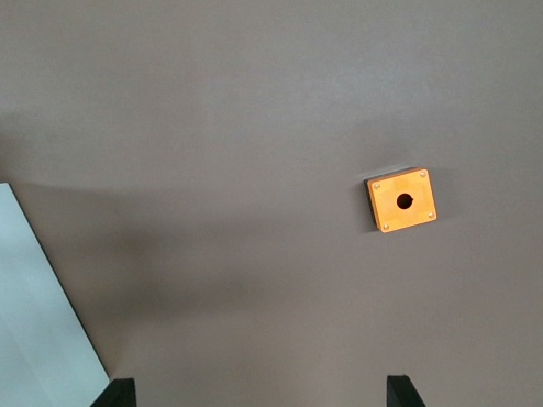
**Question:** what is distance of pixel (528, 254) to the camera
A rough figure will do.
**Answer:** It's 63cm away.

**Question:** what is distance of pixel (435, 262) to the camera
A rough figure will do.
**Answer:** It's 64cm away.

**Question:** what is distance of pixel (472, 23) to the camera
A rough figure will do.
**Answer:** It's 59cm away.

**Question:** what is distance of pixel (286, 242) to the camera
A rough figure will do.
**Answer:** It's 64cm away.

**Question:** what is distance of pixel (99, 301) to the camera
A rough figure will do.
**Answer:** It's 67cm away.

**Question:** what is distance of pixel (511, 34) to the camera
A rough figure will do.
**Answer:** It's 59cm away.

